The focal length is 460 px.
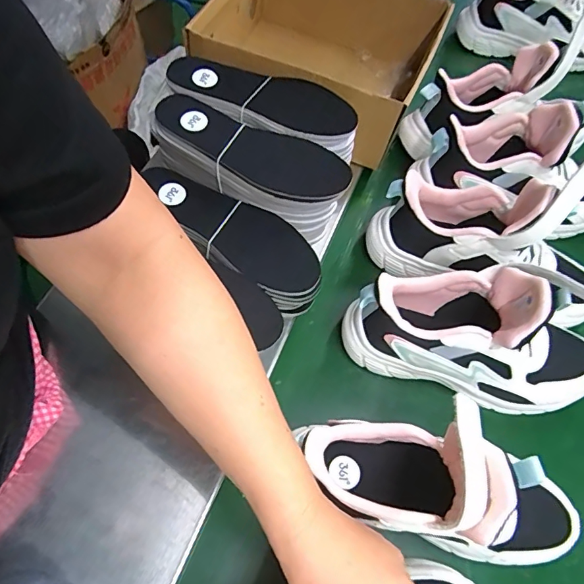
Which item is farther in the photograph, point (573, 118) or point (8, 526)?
point (573, 118)

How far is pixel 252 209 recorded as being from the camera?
466 mm

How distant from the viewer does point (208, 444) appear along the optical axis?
270mm

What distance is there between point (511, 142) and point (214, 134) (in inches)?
13.73

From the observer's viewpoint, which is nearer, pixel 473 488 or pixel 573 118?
pixel 473 488

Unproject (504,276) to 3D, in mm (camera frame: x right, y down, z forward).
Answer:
(181, -13, 403)

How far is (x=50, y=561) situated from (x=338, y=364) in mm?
305

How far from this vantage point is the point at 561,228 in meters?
0.563

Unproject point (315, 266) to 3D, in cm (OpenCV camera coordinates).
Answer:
(2.1, -2.4, 43.1)

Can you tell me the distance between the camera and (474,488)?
1.011 ft

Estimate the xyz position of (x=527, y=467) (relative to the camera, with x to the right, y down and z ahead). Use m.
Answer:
(0.150, 0.113, 0.301)

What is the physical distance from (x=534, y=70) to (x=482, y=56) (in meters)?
0.238

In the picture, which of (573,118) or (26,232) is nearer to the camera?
(26,232)

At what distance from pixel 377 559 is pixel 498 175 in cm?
41.7

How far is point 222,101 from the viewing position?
1.572 ft

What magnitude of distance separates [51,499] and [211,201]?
0.304m

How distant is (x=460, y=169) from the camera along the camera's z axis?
1.698ft

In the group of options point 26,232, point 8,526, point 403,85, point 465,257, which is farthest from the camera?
point 403,85

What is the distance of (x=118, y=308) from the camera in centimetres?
25.4

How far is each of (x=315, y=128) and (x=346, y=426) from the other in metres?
0.296

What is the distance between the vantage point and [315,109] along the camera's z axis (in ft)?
1.594

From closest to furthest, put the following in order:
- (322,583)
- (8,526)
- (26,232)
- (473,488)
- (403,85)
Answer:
(26,232)
(322,583)
(473,488)
(8,526)
(403,85)

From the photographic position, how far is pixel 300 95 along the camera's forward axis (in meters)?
0.498
